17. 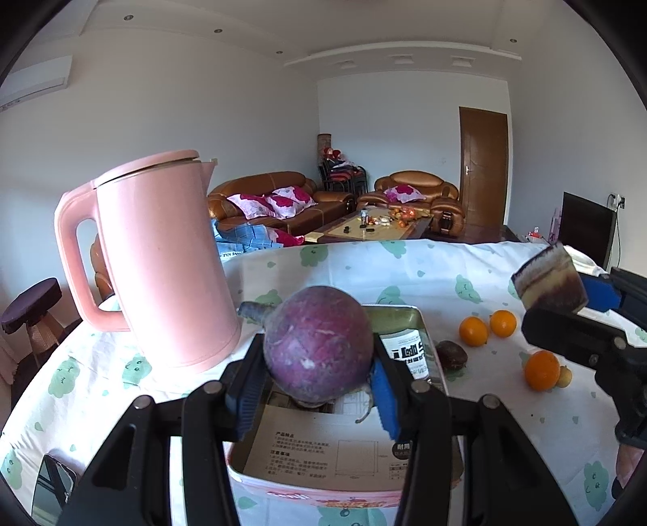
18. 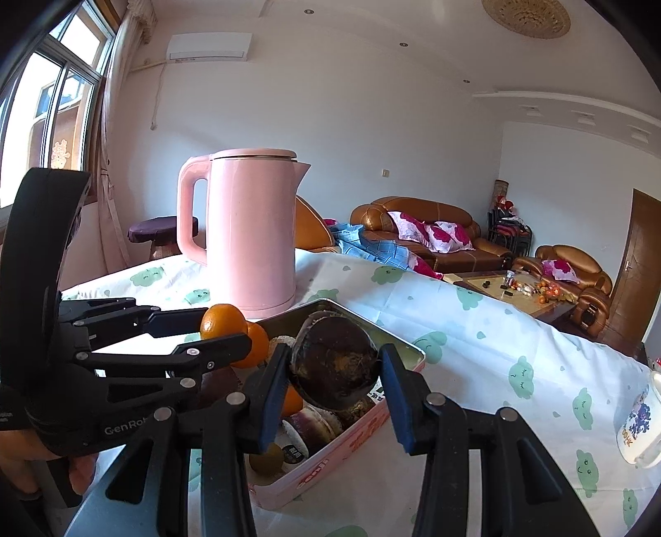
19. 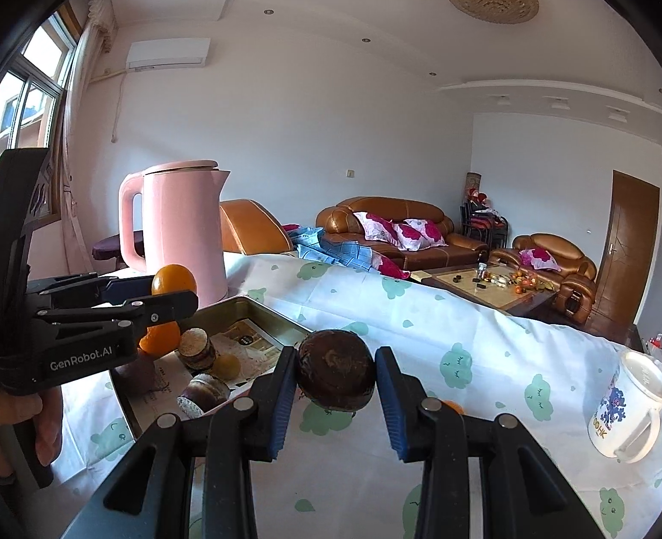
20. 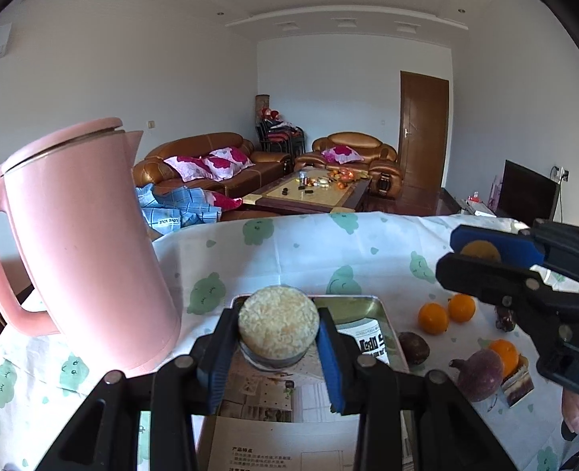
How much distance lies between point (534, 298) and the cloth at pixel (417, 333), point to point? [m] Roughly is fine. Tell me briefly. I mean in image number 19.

Best guess: 1.73 metres.

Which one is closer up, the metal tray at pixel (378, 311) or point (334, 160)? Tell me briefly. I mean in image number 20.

The metal tray at pixel (378, 311) is closer.

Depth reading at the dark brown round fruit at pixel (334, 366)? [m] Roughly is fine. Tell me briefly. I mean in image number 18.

Its depth is about 0.10 metres.

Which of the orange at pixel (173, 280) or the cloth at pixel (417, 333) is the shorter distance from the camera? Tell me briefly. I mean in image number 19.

Looks like the orange.

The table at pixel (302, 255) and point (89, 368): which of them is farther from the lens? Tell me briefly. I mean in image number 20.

The table at pixel (302, 255) lies farther out.

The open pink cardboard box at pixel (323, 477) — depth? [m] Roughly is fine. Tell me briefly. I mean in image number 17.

That's 0.14 metres.

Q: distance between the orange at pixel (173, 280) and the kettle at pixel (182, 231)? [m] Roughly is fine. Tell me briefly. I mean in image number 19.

Looks like 0.20 metres.

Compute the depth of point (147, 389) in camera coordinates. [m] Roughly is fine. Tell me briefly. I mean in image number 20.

Around 0.06 metres.

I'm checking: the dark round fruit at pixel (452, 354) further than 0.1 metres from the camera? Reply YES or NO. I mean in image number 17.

YES

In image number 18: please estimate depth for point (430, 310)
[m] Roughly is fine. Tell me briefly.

Looks like 0.34 metres.

